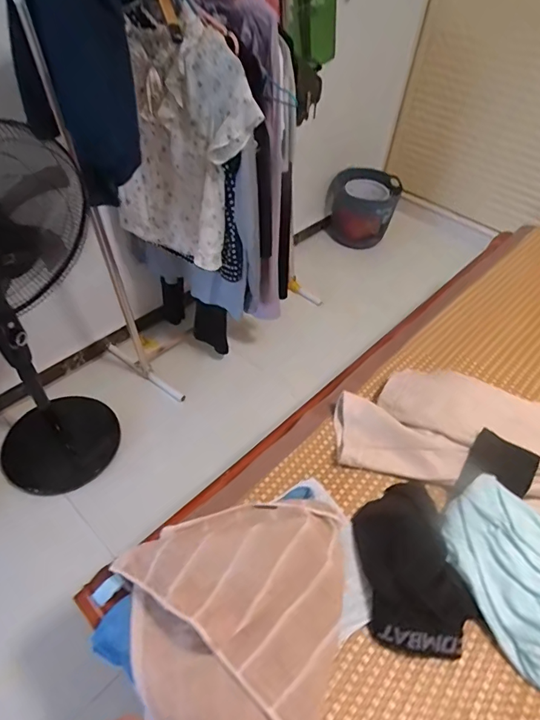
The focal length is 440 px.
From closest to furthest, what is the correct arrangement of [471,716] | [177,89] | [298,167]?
[471,716] → [177,89] → [298,167]

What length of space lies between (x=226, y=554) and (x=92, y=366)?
55.15 inches

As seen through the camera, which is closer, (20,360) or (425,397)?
(425,397)

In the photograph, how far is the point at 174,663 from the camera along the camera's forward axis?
0.635 m

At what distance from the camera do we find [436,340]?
116.9cm

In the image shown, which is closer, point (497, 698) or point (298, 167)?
point (497, 698)

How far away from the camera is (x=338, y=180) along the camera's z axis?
2715 millimetres

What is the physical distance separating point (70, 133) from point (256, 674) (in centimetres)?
114.6

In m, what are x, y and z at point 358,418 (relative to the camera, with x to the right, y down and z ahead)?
(0.188, 0.126, 0.935)

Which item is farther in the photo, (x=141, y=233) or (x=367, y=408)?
(x=141, y=233)

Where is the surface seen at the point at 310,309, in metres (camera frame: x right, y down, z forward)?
(0.187, -0.231, 2.004)

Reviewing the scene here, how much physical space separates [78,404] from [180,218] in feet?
2.961

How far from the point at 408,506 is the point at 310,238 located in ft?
7.736

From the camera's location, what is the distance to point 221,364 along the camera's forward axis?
2015mm

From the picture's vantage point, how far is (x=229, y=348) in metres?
1.979

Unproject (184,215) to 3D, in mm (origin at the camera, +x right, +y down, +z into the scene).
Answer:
(-270, -455, 1381)

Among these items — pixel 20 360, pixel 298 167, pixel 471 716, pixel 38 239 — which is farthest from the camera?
pixel 298 167

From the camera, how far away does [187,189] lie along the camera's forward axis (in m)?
1.317

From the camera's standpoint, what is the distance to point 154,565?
709mm

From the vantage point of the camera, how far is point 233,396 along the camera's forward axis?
6.866 ft

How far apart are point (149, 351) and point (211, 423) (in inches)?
17.82

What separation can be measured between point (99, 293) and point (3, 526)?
0.828 meters

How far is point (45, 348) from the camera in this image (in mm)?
1713
